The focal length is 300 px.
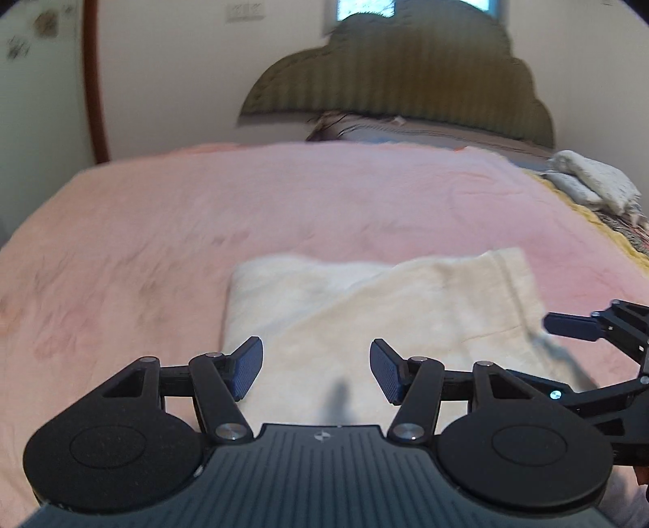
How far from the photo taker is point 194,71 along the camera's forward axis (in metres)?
1.052

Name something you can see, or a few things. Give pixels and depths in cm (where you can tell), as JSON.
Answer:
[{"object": "bundled white cloth", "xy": [592, 183]}, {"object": "pillow", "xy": [406, 130], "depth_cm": 119.7}, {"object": "olive padded headboard", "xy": [406, 81], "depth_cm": 127.5}, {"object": "cream pants", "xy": [365, 309], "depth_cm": 25.8}, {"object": "pink bedcover", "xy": [162, 228], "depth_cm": 35.1}]

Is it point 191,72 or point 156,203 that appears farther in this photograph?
point 191,72

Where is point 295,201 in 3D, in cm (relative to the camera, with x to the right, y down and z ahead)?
(-3.9, -10.2, 43.6)

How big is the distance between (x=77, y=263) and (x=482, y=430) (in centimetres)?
39.5

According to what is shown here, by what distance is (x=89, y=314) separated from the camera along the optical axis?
0.734ft

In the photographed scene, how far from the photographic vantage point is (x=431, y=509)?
3.8cm

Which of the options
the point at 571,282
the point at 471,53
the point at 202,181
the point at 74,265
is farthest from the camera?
the point at 471,53

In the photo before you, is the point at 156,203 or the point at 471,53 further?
the point at 471,53

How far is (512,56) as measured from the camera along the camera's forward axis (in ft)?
3.912

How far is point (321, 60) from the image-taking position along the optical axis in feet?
3.770

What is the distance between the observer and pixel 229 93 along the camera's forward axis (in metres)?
1.166

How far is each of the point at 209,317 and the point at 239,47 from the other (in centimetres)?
132.6

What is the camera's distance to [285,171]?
1.741 feet

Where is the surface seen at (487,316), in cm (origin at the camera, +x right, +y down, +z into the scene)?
(16.4, 4.4, 26.5)

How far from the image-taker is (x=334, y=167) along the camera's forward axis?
562 millimetres

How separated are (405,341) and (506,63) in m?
1.921

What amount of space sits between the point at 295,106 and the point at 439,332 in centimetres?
133.0
